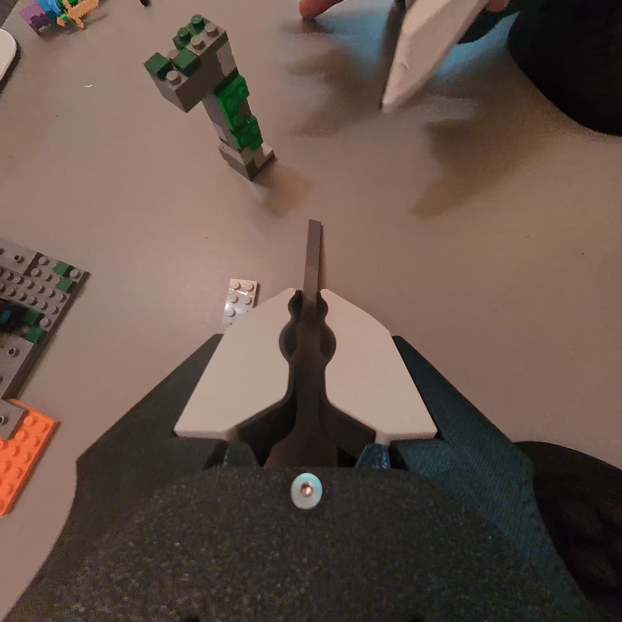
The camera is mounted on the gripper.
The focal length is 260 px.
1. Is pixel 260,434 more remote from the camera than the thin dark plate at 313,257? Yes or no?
no
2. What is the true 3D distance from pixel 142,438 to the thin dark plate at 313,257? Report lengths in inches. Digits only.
4.6
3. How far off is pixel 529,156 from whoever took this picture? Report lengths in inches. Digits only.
6.4
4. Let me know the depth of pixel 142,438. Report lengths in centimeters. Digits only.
6.0
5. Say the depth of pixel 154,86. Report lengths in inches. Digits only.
7.7
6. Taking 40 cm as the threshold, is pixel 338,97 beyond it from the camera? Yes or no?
no
